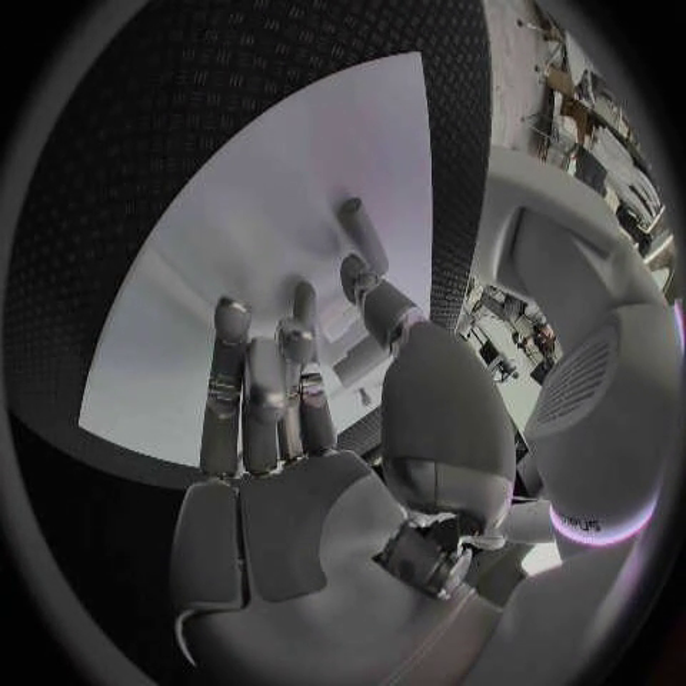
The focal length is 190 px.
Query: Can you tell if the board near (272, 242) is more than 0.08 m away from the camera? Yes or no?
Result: Yes.
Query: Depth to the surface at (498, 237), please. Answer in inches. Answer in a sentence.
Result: From where the picture was taken, the surface at (498, 237) is about 9.3 in away.
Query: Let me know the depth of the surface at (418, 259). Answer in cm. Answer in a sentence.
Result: From where the picture was taken, the surface at (418, 259) is about 16.3 cm away.
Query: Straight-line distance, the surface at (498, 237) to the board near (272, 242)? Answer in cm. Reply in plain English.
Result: Straight-line distance, the surface at (498, 237) to the board near (272, 242): 34.6 cm.
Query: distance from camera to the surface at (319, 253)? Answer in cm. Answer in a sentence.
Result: The estimated depth of the surface at (319, 253) from the camera is 12.0 cm.
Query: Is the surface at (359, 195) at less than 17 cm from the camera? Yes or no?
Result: Yes.
